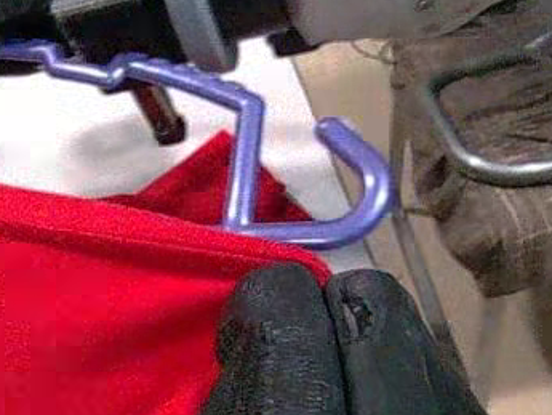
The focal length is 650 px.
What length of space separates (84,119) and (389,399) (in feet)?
1.095

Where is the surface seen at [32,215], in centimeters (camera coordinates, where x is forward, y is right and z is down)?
(12.2, -4.7, 0.2)

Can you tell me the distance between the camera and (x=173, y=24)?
0.623 ft

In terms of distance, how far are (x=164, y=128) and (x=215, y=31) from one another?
0.096 meters

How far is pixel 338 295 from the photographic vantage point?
0.276 ft

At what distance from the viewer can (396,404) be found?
0.063 metres

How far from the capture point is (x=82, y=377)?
116mm

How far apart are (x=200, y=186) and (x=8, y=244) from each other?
15.5 cm

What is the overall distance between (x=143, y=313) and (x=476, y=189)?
618 millimetres

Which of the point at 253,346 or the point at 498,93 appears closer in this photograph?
the point at 253,346

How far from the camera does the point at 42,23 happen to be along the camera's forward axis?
0.673ft

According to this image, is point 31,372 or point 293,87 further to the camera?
point 293,87

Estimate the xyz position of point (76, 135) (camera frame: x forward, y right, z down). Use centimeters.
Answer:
(35.7, -11.2, -3.9)

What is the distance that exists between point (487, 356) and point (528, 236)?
396 mm

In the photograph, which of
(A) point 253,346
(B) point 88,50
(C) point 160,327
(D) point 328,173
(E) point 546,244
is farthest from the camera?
(E) point 546,244

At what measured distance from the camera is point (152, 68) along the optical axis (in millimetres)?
192

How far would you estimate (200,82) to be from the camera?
18.4 cm

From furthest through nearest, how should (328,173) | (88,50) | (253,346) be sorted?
(328,173), (88,50), (253,346)

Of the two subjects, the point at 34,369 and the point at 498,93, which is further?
the point at 498,93

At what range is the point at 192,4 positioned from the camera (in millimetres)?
186

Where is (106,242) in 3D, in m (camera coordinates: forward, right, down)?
(0.115, -0.031, 0.007)

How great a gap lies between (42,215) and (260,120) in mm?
69

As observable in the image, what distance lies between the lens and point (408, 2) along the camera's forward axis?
0.634 ft
